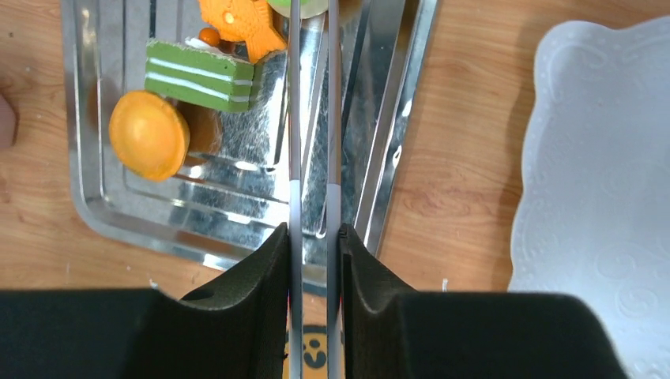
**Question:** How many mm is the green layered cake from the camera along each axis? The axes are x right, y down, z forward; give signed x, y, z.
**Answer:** -86, -72, 217

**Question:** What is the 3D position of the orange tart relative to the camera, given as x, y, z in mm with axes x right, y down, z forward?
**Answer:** -125, -36, 231

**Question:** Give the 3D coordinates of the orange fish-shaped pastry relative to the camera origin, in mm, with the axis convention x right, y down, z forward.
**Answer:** -60, -105, 217

